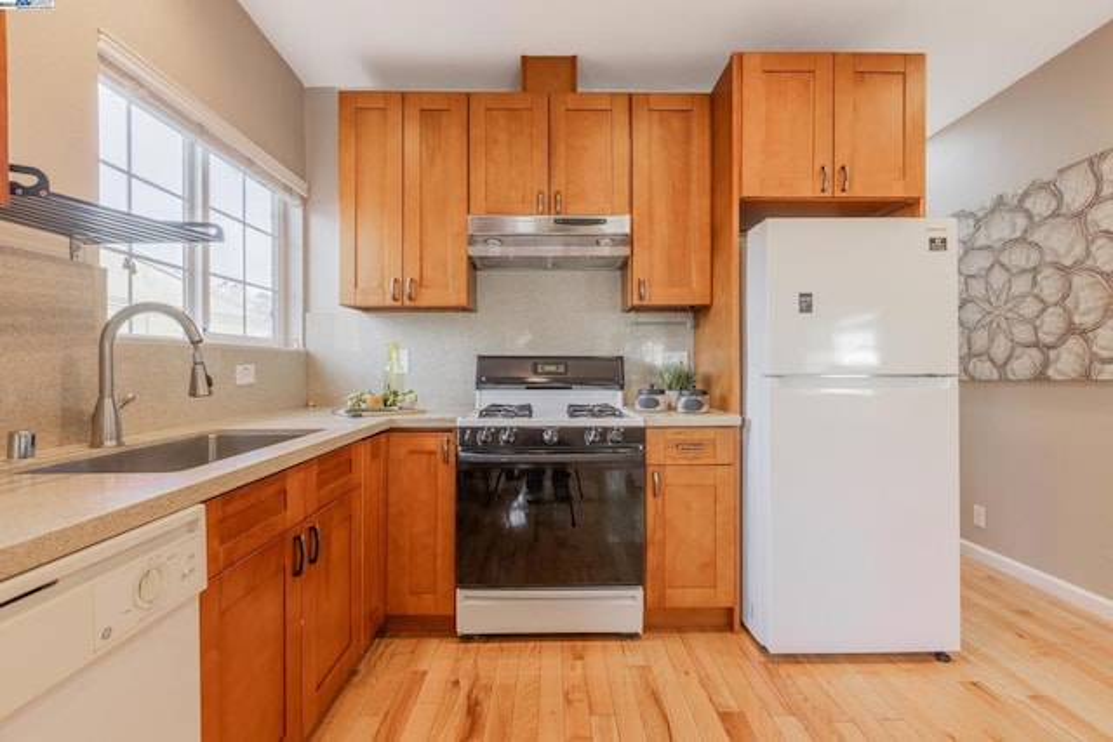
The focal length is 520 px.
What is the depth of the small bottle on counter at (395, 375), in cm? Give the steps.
Edges: (397, 343), (397, 408)
Actual size ≈ 34.5 cm
Apparent size = 408 − 343 = 65 px
Distance = focal length × actual size ÷ apparent size = 520 × 34.5 ÷ 65 = 276.0 cm
